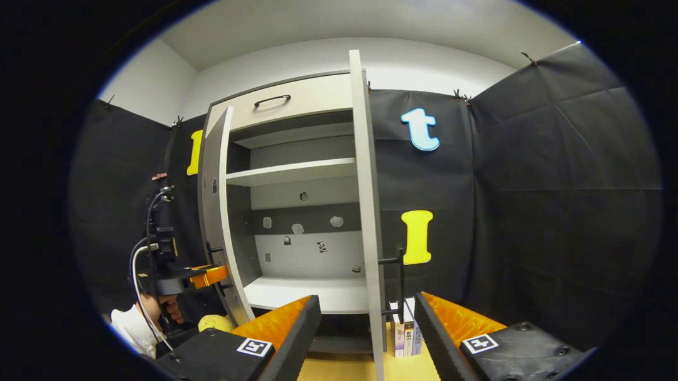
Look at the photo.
Pixel (x=254, y=286) is farther from the camera than pixel (x=363, y=192) by 18.0 in.
Pixel (x=431, y=259) is farther from the camera than pixel (x=428, y=306) by 33.6 in.
Pixel (x=441, y=145) is farther from the camera than pixel (x=328, y=118) by 16.7 in.
The distance between the camera and pixel (x=278, y=186) comes out to 32.7 in.
As the crow flies, pixel (x=428, y=306) to pixel (x=278, y=186) is 31.5 in.
